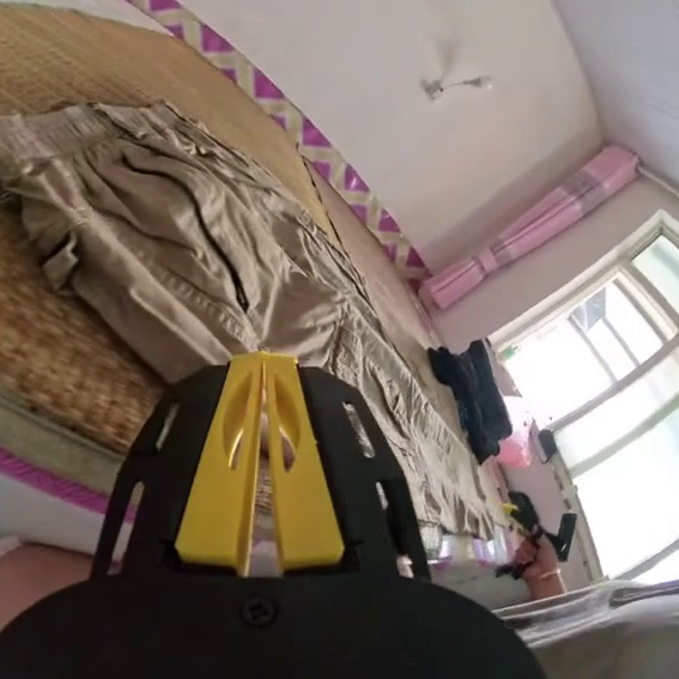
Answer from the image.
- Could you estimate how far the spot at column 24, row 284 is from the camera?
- Around 0.7 feet.
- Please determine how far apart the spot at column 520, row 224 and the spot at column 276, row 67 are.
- Close to 9.6 feet.
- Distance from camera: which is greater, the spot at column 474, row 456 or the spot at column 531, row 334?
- The spot at column 531, row 334 is further.
